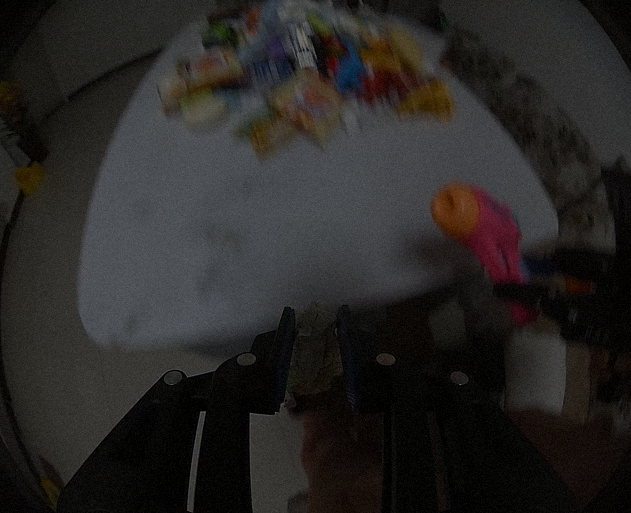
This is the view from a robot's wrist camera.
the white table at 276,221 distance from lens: 22 cm
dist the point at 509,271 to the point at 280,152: 25 cm
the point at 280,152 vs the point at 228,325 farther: the point at 280,152
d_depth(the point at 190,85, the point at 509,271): 12 cm
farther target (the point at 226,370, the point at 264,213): the point at 264,213
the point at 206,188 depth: 22 cm
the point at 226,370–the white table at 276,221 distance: 17 cm
